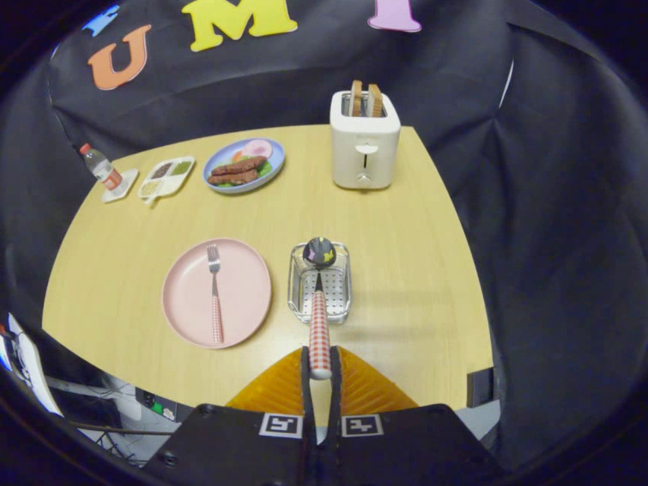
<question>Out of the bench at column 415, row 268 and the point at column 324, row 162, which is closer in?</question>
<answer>bench at column 415, row 268</answer>
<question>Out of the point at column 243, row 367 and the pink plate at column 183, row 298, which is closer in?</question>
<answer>point at column 243, row 367</answer>
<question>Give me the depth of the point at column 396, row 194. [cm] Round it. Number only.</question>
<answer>49</answer>
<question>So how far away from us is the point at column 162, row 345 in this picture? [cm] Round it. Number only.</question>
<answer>31</answer>
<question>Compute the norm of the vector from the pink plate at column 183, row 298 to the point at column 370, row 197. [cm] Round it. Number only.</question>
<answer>42</answer>
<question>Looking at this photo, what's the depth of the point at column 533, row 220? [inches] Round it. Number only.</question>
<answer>22</answer>
